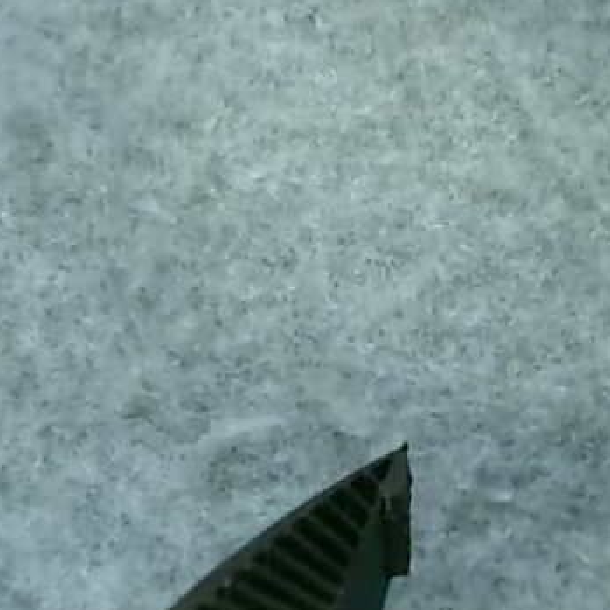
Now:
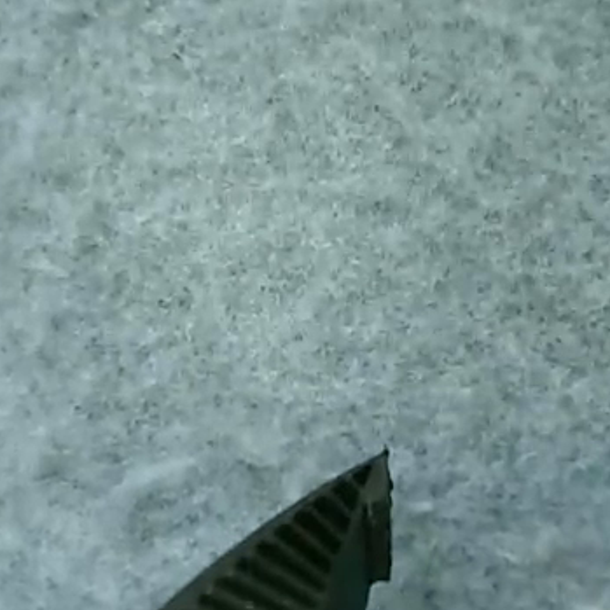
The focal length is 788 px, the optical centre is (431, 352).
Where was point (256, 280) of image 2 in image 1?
[363, 252]
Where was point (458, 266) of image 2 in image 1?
[568, 266]
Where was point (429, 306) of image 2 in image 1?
[533, 301]
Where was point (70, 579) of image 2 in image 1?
[145, 518]
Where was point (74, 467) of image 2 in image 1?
[161, 410]
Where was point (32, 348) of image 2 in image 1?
[132, 288]
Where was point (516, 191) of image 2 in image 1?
out of view
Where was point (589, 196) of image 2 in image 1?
out of view
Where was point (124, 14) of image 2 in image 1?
out of view
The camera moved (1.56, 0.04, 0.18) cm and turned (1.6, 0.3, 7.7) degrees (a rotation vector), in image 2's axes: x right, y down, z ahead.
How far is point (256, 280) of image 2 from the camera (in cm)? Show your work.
In image 1: (363, 252)
Lens distortion: small
With the camera's turn undone = (363, 252) rotated by (-1.6, -0.3, -7.7) degrees = (348, 284)
Parallax in x = 348 - 256 = 92 px
Pixels from centre = 348 - 431 = -83 px
Depth = (focal length * move right - pixels from centre * move ahead) / parallax = (788 * 1.56 - (-83) * 0.18) / 92 = (1229.28 - (-14.94)) / 92 = 1244.22 / 92 = 13.5 cm
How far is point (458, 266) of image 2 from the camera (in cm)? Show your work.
In image 1: (568, 266)
Lens distortion: small
With the camera's turn undone = (568, 266) rotated by (-1.6, -0.3, -7.7) degrees = (552, 271)
Parallax in x = 552 - 458 = 94 px
Pixels from centre = 552 - 431 = 121 px
Depth = (focal length * move right - pixels from centre * move ahead) / parallax = (788 * 1.56 - 121 * 0.18) / 94 = (1229.28 - 21.78) / 94 = 1207.5 / 94 = 12.8 cm
